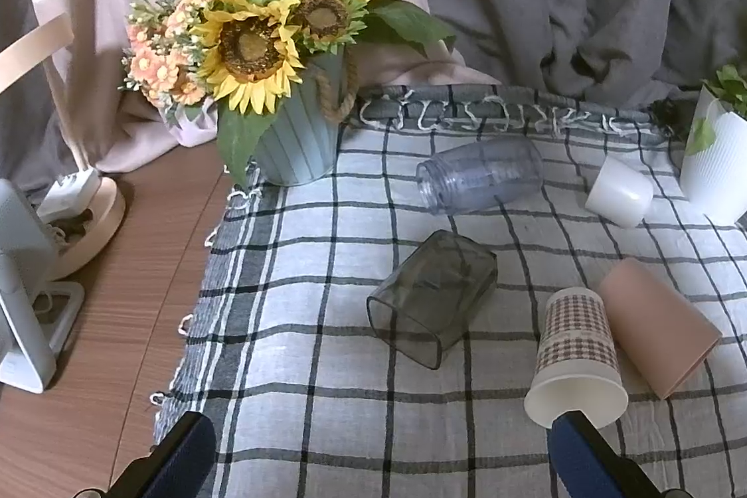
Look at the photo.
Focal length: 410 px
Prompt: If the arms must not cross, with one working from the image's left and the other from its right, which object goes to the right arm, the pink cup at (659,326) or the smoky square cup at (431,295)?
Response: the pink cup

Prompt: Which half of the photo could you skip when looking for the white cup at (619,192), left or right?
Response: left

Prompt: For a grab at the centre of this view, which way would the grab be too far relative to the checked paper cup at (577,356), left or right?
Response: left

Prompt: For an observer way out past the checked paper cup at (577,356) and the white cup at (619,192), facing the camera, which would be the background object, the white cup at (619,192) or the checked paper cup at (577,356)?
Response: the checked paper cup

